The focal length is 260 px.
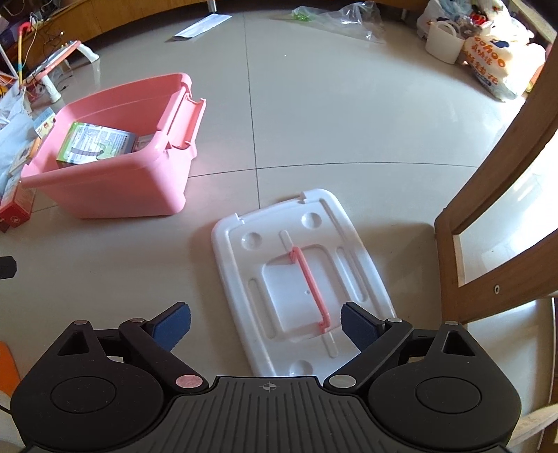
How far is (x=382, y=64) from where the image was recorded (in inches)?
22.90

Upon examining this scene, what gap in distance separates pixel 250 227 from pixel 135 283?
0.189 m

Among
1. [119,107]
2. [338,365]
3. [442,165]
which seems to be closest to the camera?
[338,365]

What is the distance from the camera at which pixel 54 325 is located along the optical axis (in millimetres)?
318

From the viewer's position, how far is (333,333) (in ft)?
0.956

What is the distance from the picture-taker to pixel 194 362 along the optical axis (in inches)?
11.81

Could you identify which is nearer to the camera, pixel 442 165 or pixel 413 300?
pixel 413 300

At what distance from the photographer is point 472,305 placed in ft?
0.755

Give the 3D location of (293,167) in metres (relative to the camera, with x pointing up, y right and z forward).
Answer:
(0.126, 0.046, 0.416)

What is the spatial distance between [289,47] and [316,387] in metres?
0.851

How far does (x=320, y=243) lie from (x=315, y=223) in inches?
1.18

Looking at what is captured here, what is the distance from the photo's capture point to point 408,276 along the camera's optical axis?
13.03 inches

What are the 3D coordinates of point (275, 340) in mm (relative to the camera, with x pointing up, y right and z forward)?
(-114, 11, 293)

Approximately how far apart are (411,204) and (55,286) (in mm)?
629

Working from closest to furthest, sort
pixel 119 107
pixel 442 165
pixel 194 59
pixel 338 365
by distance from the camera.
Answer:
pixel 338 365 → pixel 119 107 → pixel 442 165 → pixel 194 59

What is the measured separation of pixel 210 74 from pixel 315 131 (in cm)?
35.3

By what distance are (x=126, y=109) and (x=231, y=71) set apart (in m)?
0.340

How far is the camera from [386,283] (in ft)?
1.079

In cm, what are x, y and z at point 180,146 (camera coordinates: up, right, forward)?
(11.8, -10.3, 28.7)

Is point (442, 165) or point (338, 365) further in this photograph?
point (442, 165)

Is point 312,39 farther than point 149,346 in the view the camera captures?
Yes

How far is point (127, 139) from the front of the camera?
0.311 metres

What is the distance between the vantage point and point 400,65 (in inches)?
23.11
